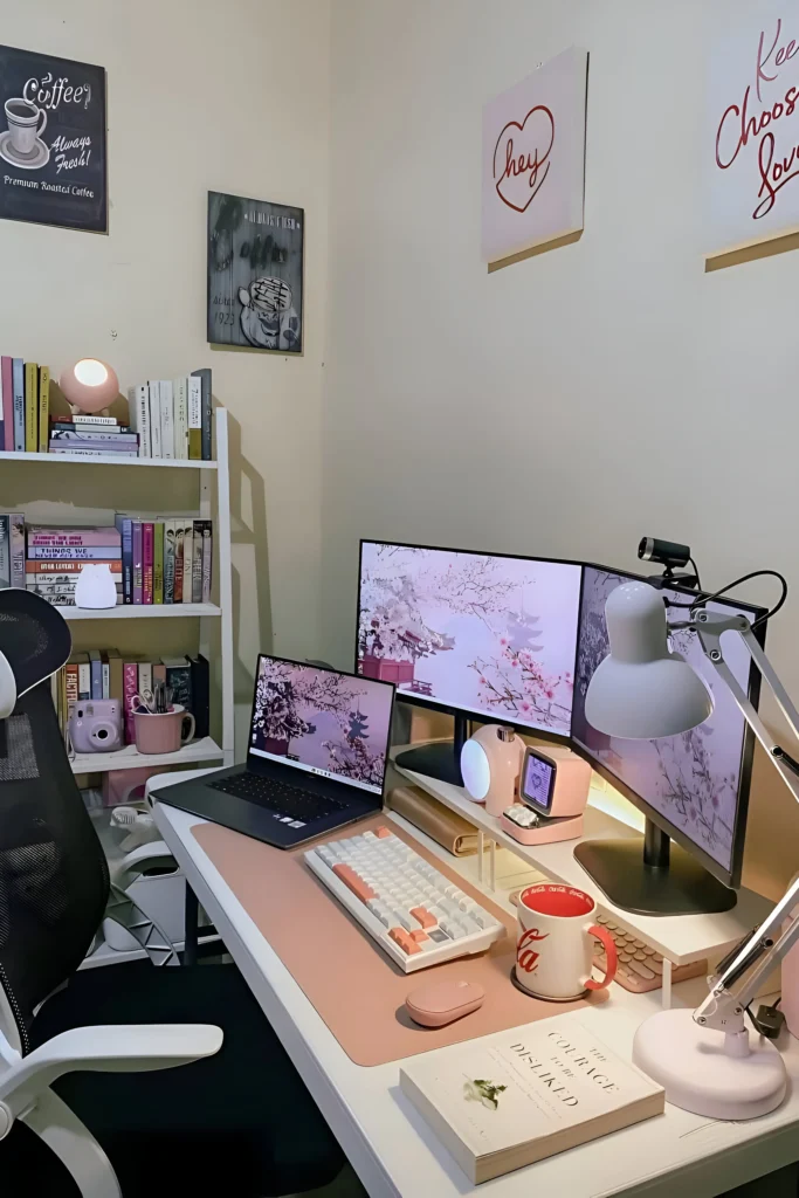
How far are the monitor stand at (653,876) and the laptop keyboard at (279,797) from each other? Use cm.
62
please estimate depth for the laptop keyboard at (279,797)
Use cm.
177
